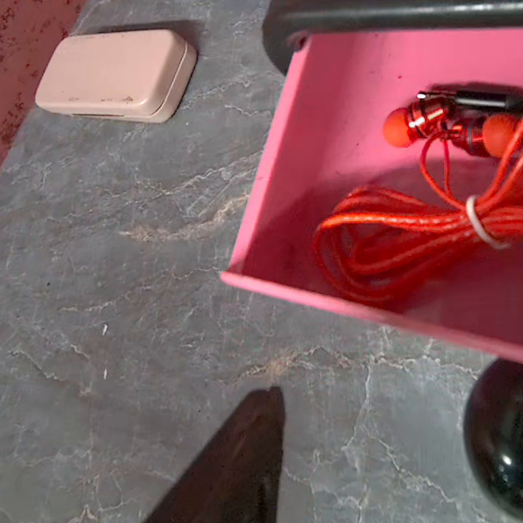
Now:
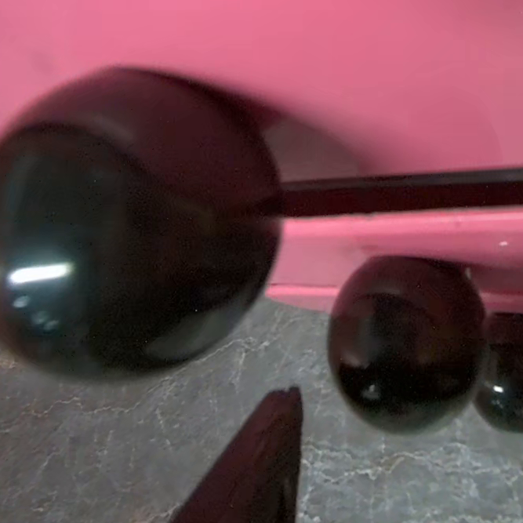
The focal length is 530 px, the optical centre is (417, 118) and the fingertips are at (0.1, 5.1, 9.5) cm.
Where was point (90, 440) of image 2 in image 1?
[232, 299]
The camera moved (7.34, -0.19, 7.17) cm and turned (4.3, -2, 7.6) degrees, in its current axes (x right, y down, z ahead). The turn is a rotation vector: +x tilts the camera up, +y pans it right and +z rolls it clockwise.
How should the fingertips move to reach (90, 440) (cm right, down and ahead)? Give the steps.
Match in image 1: (232, 299)
Lens distortion: small
Corrected for the turn = (232, 299) rotated by (-4.3, 2, -7.6) degrees = (276, 365)
Disparity in x = 276 − 90 = 186 px
Pixels from centre = 276 − 417 = -141 px
Depth = (focal length × move right − pixels from centre × move ahead) / disparity = (530 × 7.34 − (-141) × 7.17) / 186 = (3890.2 − (-1010.97)) / 186 = 4901.17 / 186 = 26.4 cm
Right of the camera ≈ -16.4 cm
Down from the camera ≈ 15.1 cm
Offset = (right, down, depth) − fingertips = (-16.4, 15.1, 26.4) − (0.1, 5.1, 9.5) = (-16.5, 10.0, 16.9) cm
Between the fingers? no
